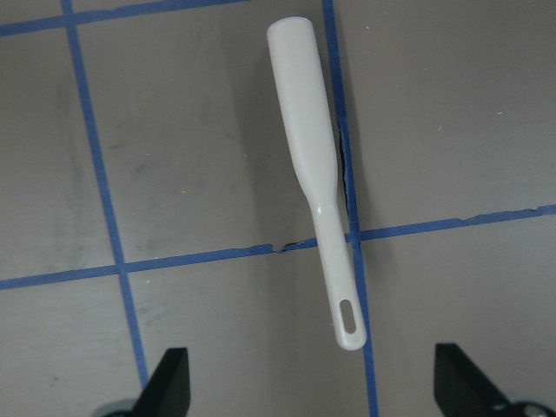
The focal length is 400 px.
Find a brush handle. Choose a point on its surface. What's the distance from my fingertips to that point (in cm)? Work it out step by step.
Where the fingertips would meet: pixel (309, 355), depth ~ 16.0 cm
Brush handle: pixel (292, 43), depth ~ 32.4 cm
Forward = object depth - fingertip depth = 32.4 - 16.0 = 16.4 cm
Right of the fingertips ~ -0.2 cm
Down from the fingertips ~ -19.2 cm
Straight-line distance = sqrt(forward**2 + right**2 + down**2) = sqrt(16.4**2 + (-0.2)**2 + (-19.2)**2) = 25.3 cm
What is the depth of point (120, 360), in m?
0.419
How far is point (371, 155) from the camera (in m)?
0.391
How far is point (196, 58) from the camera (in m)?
0.372
